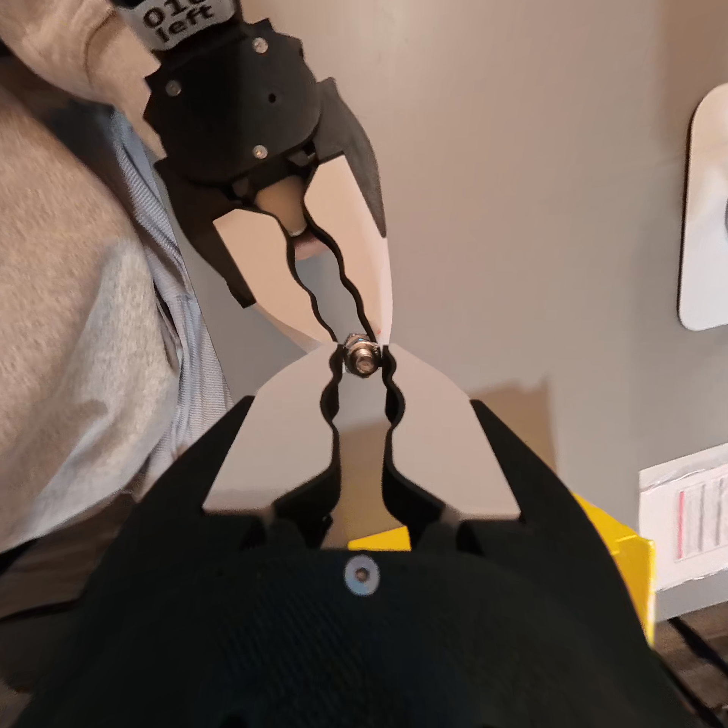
Q1. Which would the camera see as farther away: pixel (332,69) or pixel (14,411)? Tell me briefly.
A1. Pixel (332,69).

Q2. Check whether pixel (564,43) lies at a greater depth than pixel (683,666). Write 1 for yes and 0 for no.
A2. 0

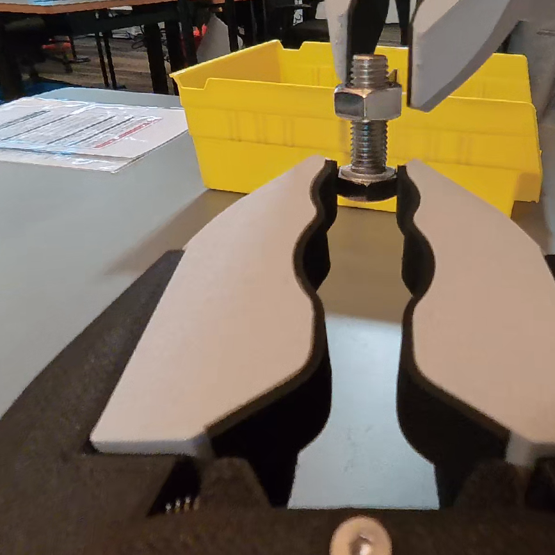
Q3. Which would the camera see as farther away: pixel (47,16) or pixel (314,545)? Tell me briefly.
A3. Pixel (47,16).

Q4. Check whether pixel (232,190) lies at a greater depth than pixel (69,433). Write 1 for yes and 0 for no.
A4. 1

